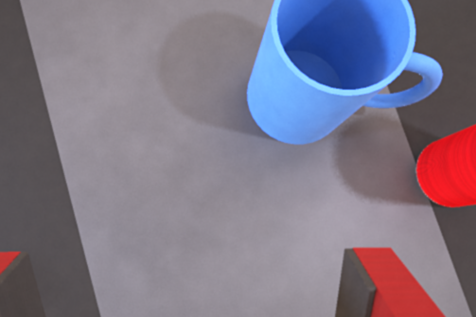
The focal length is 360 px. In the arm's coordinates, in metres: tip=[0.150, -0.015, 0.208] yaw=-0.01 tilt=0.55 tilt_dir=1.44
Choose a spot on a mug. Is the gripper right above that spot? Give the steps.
Mug: pixel (334, 50)
Spot straight below the gripper: (194, 258)
Error right in the picture ≈ 0.104 m
Error up in the picture ≈ 0.151 m
Picture right, in the arm's axes = (cos(yaw), sin(yaw)) = (cos(-0.01), sin(-0.01)) = (1.000, -0.010)
Picture up, in the arm's axes = (-sin(yaw), cos(yaw)) = (0.010, 1.000)
Move = error right × picture right + error up × picture up = 0.104 × (1.000, -0.010) + 0.151 × (0.010, 1.000) = (0.106, 0.150) m
Target = tip + move = (0.150, -0.015) + (0.106, 0.150) = (0.256, 0.135) m
Distance to move = √(0.106² + 0.150²) = 0.184 m
Lined up (within 0.02 m)? 0.184 ≥ 0.02, so no
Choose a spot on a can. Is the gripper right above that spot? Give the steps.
Can: pixel (475, 163)
Spot straight below the gripper: (194, 258)
Error right in the picture ≈ 0.171 m
Error up in the picture ≈ 0.057 m
Picture right, in the arm's axes = (cos(yaw), sin(yaw)) = (cos(-0.01), sin(-0.01)) = (1.000, -0.010)
Picture up, in the arm's axes = (-sin(yaw), cos(yaw)) = (0.010, 1.000)
Move = error right × picture right + error up × picture up = 0.171 × (1.000, -0.010) + 0.057 × (0.010, 1.000) = (0.172, 0.055) m
Target = tip + move = (0.150, -0.015) + (0.172, 0.055) = (0.322, 0.040) m
Distance to move = √(0.172² + 0.055²) = 0.181 m
Lined up (within 0.02 m)? 0.181 ≥ 0.02, so no
